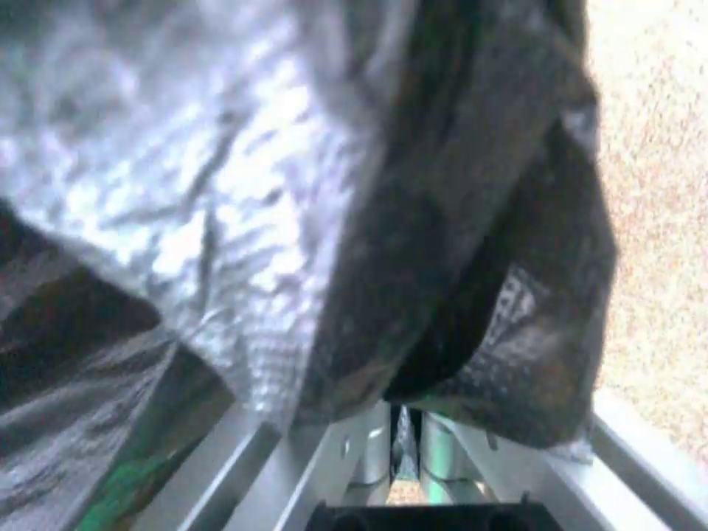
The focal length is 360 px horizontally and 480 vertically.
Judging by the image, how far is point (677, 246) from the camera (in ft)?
0.871

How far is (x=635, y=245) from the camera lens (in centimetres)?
27.3

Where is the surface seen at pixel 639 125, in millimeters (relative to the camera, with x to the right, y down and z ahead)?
(227, -84, 284)

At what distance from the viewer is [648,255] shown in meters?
0.270

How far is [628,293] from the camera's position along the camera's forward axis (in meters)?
0.270

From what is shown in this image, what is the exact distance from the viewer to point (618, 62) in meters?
0.295

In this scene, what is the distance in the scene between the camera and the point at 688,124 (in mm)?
275

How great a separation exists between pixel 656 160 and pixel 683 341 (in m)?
0.105

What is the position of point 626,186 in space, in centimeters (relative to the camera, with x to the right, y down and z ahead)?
(21.3, -4.7, 28.0)

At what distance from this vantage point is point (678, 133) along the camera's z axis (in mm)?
275

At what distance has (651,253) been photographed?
270 mm

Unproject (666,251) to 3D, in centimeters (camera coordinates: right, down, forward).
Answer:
(23.3, -0.8, 26.7)

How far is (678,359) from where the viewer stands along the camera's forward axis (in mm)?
259
